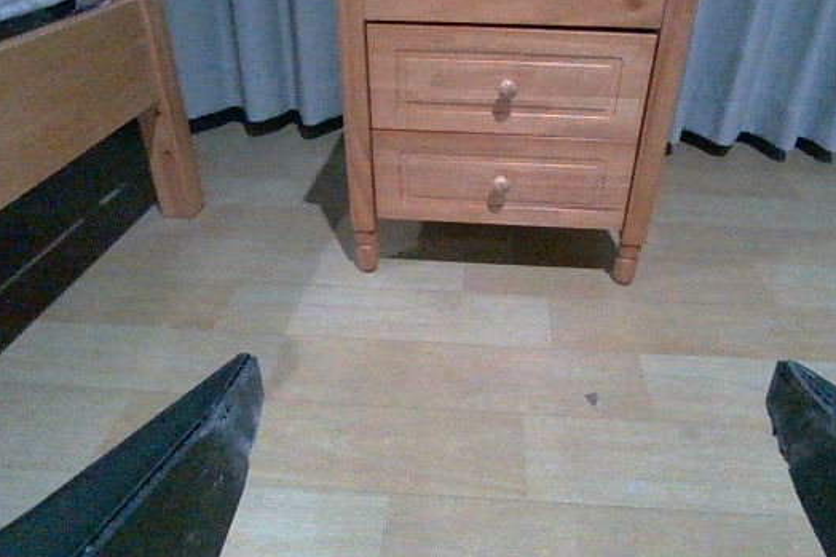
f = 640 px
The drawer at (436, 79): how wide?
around 130mm
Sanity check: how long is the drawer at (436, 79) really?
around 357mm
